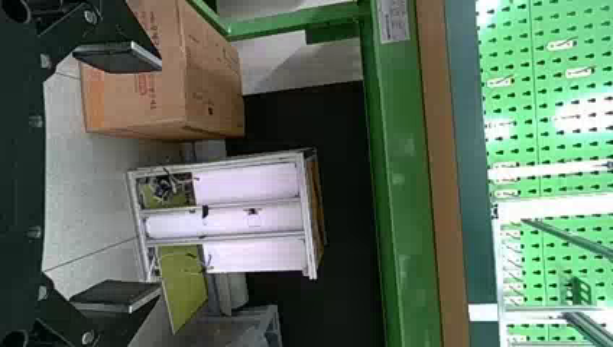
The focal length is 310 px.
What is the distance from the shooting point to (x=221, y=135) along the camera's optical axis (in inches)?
41.41

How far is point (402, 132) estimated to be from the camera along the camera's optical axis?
448 mm

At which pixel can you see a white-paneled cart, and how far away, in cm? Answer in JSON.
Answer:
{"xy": [245, 220], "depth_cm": 91.0}

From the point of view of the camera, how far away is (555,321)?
490 mm

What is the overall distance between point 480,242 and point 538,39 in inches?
43.82

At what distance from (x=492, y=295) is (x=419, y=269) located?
0.430 ft

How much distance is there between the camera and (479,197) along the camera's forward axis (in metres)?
0.324

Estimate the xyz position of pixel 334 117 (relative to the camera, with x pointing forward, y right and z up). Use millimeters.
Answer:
(1223, 114, 227)

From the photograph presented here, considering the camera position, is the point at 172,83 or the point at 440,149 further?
the point at 172,83

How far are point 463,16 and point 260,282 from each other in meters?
1.227

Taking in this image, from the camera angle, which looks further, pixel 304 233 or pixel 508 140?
pixel 508 140

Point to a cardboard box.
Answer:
(166,71)

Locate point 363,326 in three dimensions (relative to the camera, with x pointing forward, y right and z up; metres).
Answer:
(1.263, 0.236, -0.611)

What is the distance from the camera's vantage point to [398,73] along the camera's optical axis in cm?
44.4

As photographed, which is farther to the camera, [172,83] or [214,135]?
[214,135]

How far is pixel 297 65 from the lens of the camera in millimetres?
1327

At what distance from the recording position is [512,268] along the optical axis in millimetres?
1140

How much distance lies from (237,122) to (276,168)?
12.45 inches

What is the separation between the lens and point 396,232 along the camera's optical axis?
1.507 feet
